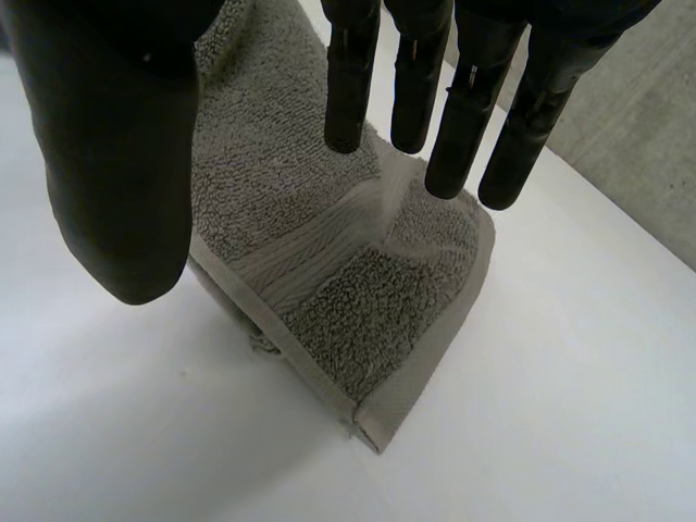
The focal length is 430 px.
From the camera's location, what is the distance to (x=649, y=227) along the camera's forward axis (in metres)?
0.536

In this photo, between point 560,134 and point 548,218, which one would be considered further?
point 560,134

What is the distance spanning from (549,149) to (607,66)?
0.388 feet

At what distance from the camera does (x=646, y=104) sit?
51.4cm

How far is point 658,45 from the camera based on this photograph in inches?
19.49

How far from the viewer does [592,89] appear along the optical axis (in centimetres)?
55.1

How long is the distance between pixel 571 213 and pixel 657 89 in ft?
0.672

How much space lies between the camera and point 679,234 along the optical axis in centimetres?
51.7

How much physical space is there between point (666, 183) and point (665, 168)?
0.018 metres

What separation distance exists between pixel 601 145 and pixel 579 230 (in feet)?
0.642

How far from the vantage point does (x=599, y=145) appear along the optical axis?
558mm

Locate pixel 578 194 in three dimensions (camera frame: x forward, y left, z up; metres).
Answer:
(0.513, -0.282, 0.076)

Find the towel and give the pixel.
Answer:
(360, 294)

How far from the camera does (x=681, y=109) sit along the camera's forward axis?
49.2 centimetres

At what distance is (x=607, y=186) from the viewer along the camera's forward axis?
56.1 cm

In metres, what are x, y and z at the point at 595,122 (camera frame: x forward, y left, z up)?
(0.556, -0.329, 0.177)
